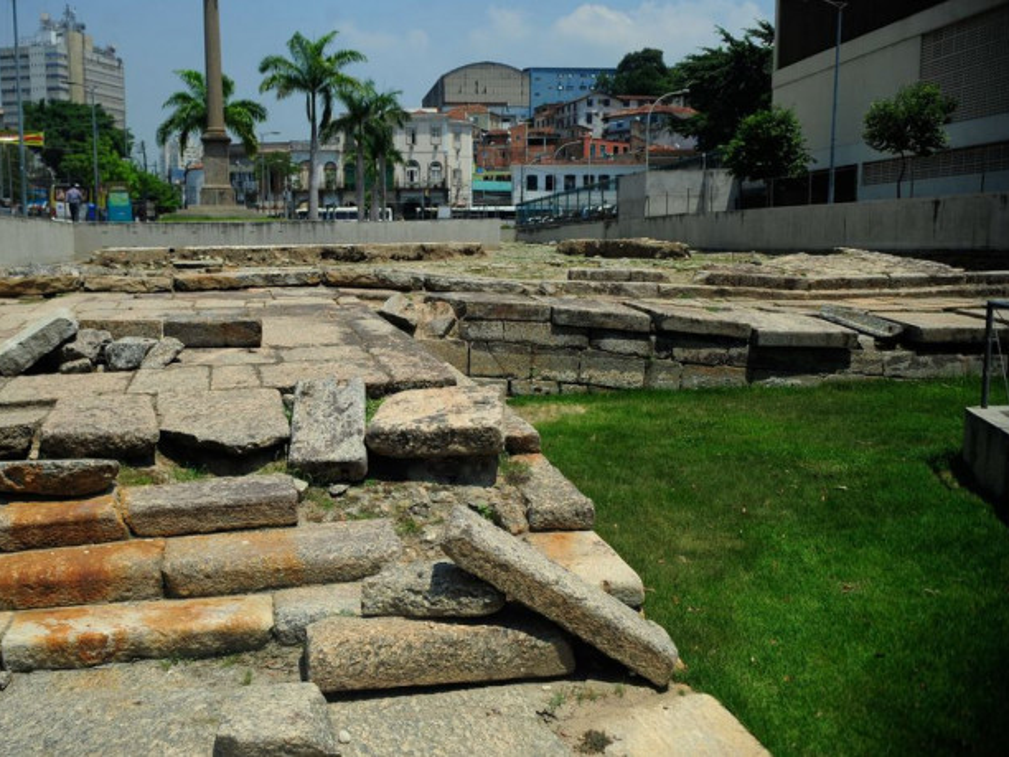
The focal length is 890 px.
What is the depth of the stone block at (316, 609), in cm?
324.6
